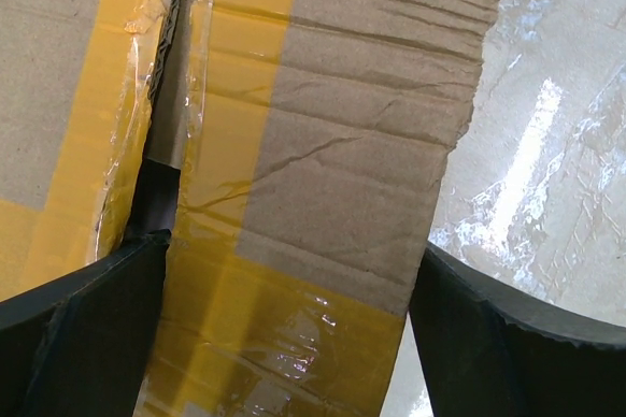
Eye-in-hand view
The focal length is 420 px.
which way to nudge the arm for the box located at 324,67, left or right
Format: JSON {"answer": "right"}
Camera-to-box located at 324,67 range (inches)? No need to be exact. Format: JSON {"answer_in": 4}
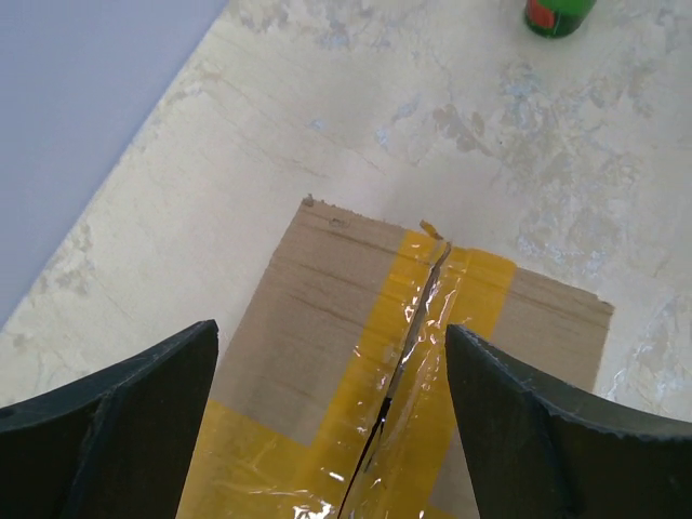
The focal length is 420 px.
Camera-to-box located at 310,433 range (inches)? No need to be exact. Format: JSON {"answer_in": 7}
